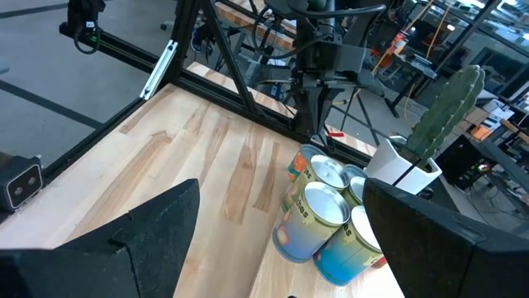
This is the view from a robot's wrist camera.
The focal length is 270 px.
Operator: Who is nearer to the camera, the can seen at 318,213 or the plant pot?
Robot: The can
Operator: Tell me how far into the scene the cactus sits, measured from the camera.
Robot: Roughly 20.0 inches
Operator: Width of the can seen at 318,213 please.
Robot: Roughly 2.4 inches
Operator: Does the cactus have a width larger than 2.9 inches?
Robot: No
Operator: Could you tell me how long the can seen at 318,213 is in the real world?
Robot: Roughly 4.5 inches
